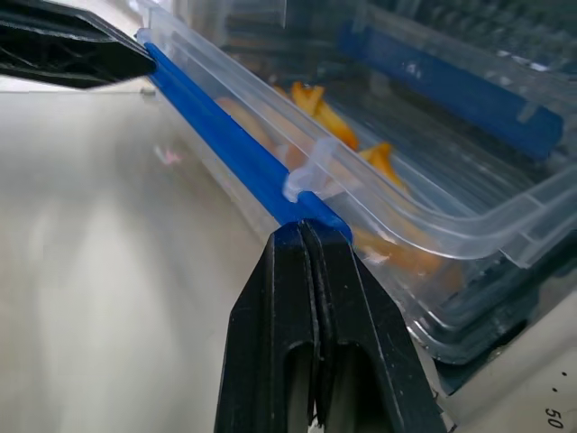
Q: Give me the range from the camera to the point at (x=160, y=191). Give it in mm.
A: 244 mm
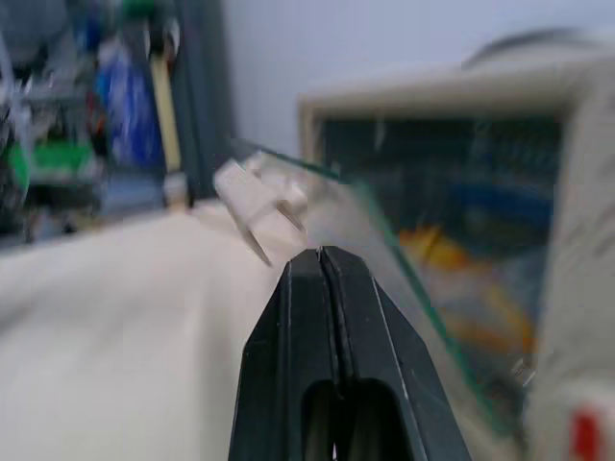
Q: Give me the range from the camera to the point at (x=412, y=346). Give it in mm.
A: 64 mm
